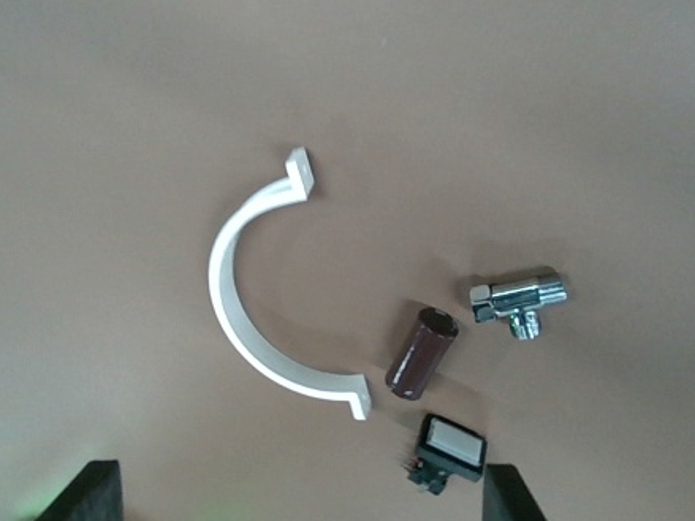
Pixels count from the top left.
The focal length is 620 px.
### Point (250, 480) — depth?
A) 246 mm
B) 536 mm
B

### Looking at this photo, is point (545, 211) or point (260, 499) farther from where the picture was taken?
A) point (545, 211)
B) point (260, 499)
B

### From the camera, how far is point (464, 496)?
A) 232 mm
B) 336 mm
C) 489 mm
D) 159 mm
C

### What's the depth to point (26, 353)?
A) 534 mm
B) 275 mm
A

### From the camera's viewpoint, is point (182, 520) closer in than point (103, 181)?
A) Yes
B) No
B

### Measure point (545, 211) to point (182, 520), straight line.
A) 204 mm
B) 444 mm
B

